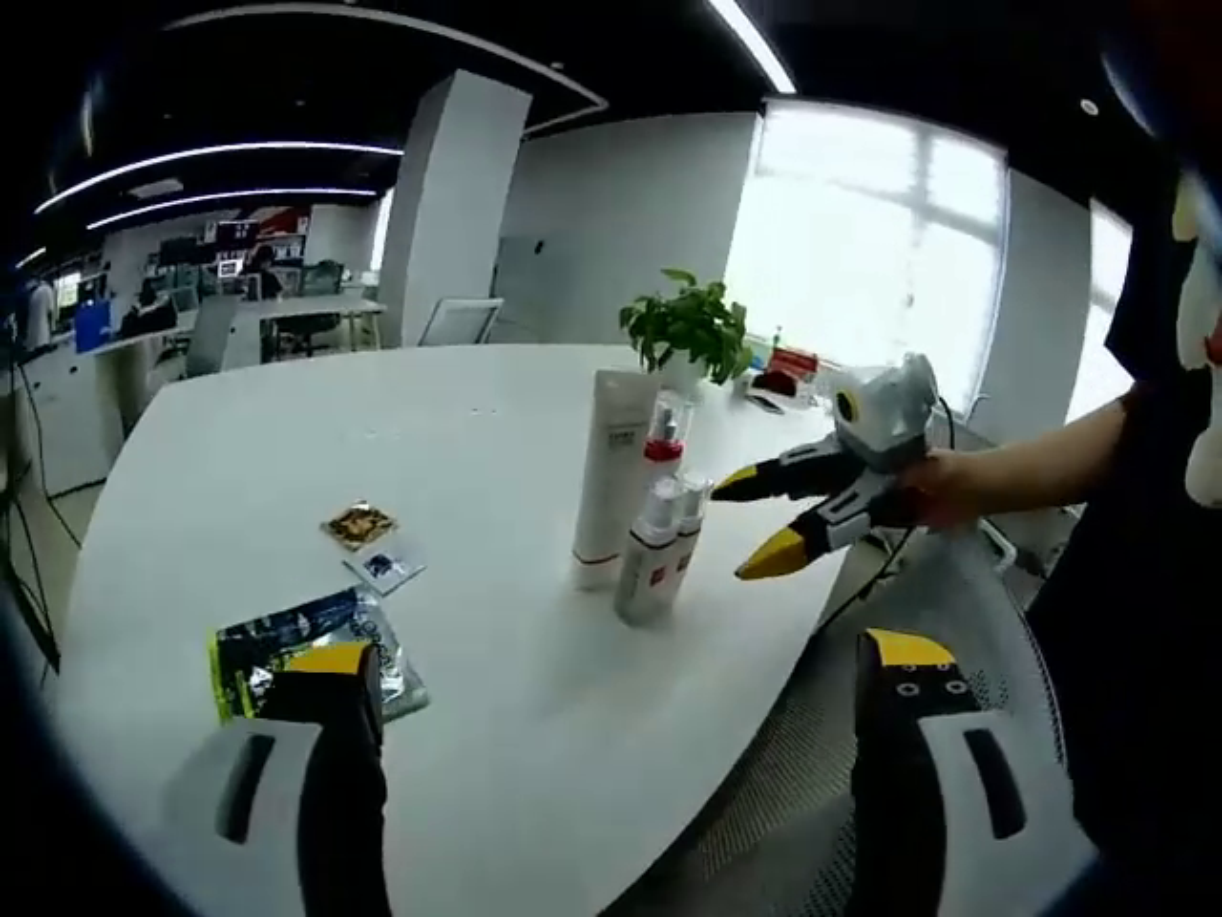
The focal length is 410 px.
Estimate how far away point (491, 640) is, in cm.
26.9
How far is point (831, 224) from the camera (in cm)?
193.6
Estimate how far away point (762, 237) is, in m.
2.21
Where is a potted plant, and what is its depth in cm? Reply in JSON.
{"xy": [684, 335], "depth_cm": 101.8}
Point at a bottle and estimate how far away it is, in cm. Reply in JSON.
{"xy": [642, 597], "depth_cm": 30.3}
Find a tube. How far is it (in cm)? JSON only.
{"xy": [625, 396], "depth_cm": 28.5}
